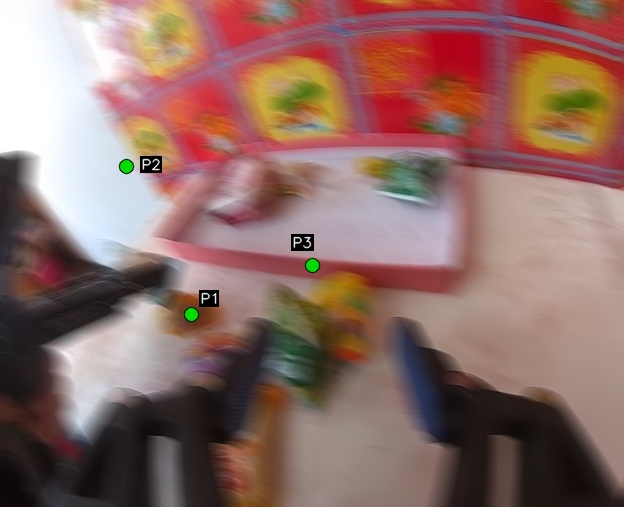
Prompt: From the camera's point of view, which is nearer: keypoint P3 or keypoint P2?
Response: Keypoint P3.

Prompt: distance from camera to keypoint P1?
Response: About 214mm.

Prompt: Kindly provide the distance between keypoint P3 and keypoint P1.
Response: About 108mm.

